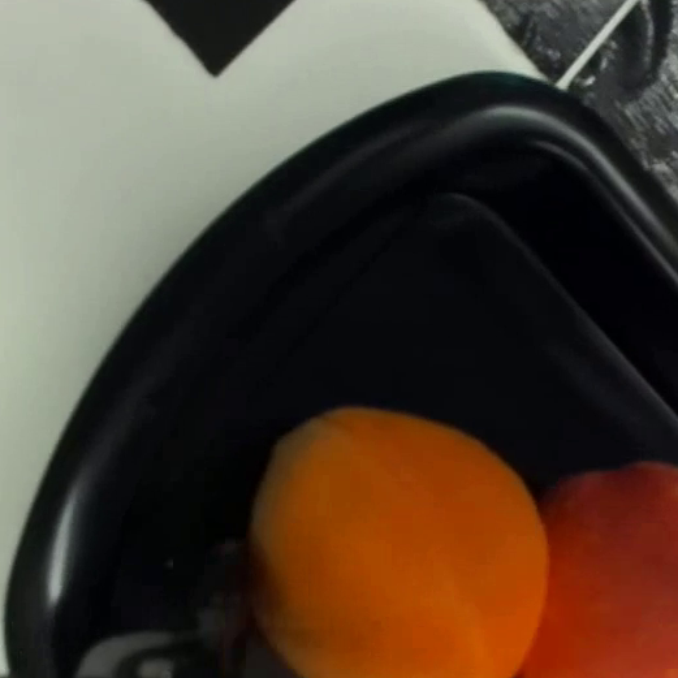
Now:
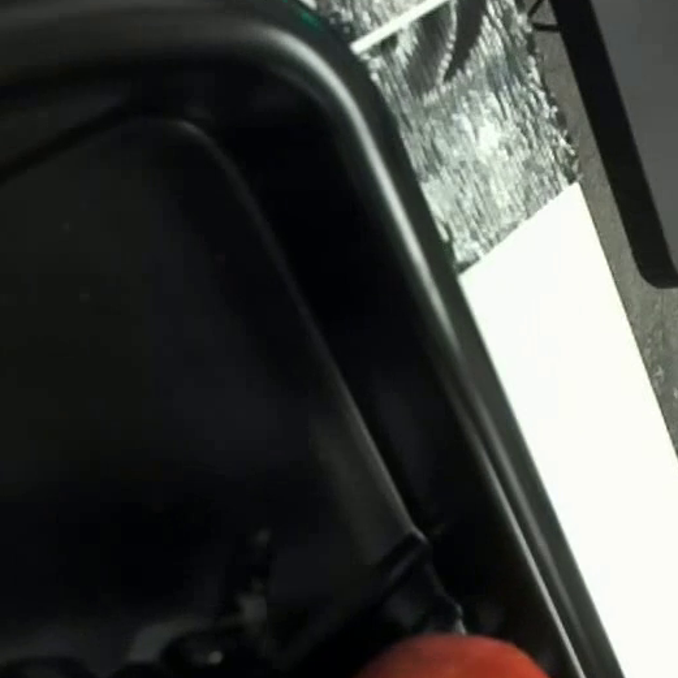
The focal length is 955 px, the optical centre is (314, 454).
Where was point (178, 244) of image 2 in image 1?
[466, 290]
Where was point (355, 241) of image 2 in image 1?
[615, 248]
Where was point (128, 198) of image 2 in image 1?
[421, 268]
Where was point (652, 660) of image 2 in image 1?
out of view
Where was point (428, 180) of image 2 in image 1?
[663, 168]
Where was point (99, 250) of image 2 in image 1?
[409, 315]
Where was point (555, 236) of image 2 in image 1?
out of view
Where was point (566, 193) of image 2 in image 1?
out of view
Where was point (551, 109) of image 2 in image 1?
out of view
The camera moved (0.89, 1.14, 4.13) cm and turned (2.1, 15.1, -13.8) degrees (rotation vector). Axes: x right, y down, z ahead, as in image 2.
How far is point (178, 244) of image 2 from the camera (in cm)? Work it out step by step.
In image 1: (466, 290)
Lens distortion: small
With the camera's turn undone = (466, 290) rotated by (-2.1, -15.1, 13.8) degrees = (245, 338)
Disparity in y = 338 − 244 = 94 px
Pixels from centre = 338 − 454 = -116 px
Depth = (focal length × move down − pixels from centre × move ahead) / disparity = (955 × 1.14 − (-116) × 4.13) / 94 = (1088.7 − (-479.08)) / 94 = 1567.78 / 94 = 16.7 cm
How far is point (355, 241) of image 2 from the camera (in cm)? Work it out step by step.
In image 1: (615, 248)
Lens distortion: small
With the camera's turn undone = (615, 248) rotated by (-2.1, -15.1, 13.8) degrees = (389, 338)
Disparity in y = 338 − 241 = 97 px
Pixels from centre = 338 − 454 = -116 px
Depth = (focal length × move down − pixels from centre × move ahead) / disparity = (955 × 1.14 − (-116) × 4.13) / 97 = (1088.7 − (-479.08)) / 97 = 1567.78 / 97 = 16.2 cm
